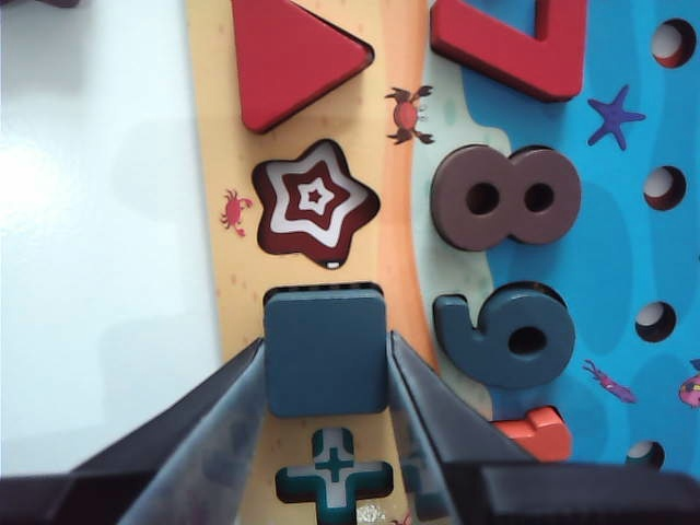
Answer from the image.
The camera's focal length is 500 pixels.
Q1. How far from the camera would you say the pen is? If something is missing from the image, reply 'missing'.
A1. missing

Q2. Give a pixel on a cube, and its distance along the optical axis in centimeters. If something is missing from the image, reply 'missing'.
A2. (x=325, y=349), 11.7 cm

